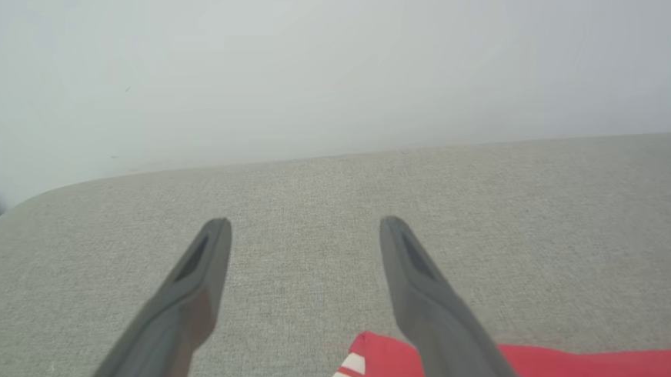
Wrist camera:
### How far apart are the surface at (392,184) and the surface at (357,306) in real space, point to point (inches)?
6.1 in.

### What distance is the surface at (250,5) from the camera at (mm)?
521 mm.

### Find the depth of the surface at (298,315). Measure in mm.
240 mm.

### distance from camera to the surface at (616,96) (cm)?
60.8 cm.

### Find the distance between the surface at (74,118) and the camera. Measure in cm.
60.1 cm.

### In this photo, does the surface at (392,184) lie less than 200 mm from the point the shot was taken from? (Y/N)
N.

